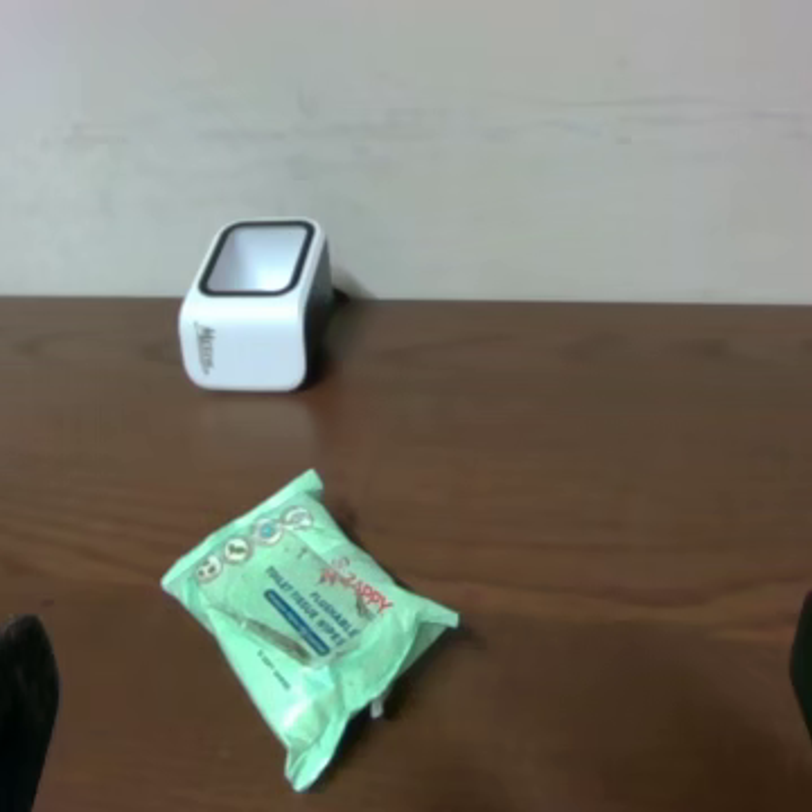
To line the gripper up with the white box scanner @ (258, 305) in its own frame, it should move 10.0cm left and 6.8cm down.
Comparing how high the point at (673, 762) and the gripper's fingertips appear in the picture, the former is lower.
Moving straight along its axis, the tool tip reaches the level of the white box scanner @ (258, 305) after 38.3cm.
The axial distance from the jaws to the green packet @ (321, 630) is 14.5cm.
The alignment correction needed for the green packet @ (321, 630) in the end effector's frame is 3.4cm left and 12.3cm down.
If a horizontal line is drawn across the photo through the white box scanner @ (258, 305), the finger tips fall below it.
